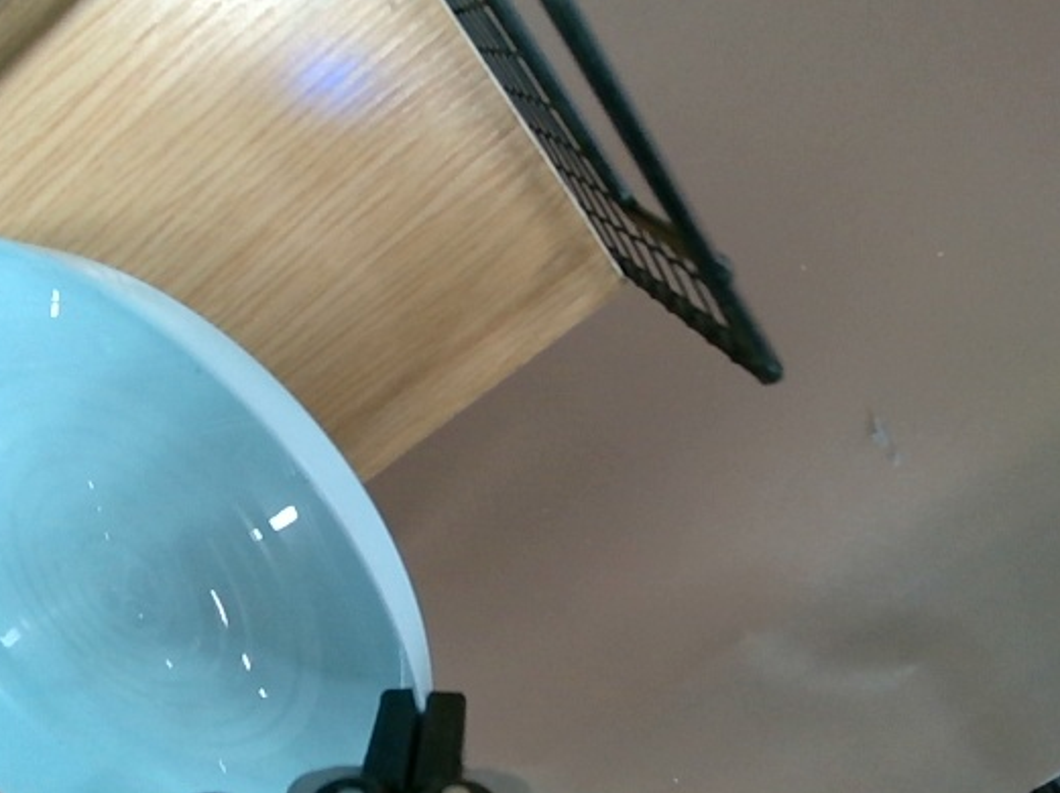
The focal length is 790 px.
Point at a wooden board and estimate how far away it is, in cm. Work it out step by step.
Pixel: (271, 210)
Opposite edges: (60, 19), (392, 459)
Size in the image = sqrt((392 - 60)^2 + (459 - 19)^2) = 551 px
Real size ≈ 14.0 cm
Depth = focal length * real size / size in the image = 790 * 14.0 / 551 = 20.1 cm
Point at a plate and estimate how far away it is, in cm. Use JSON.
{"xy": [88, 556], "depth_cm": 19.1}
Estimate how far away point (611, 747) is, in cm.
54.6
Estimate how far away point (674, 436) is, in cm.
44.3
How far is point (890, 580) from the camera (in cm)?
51.6
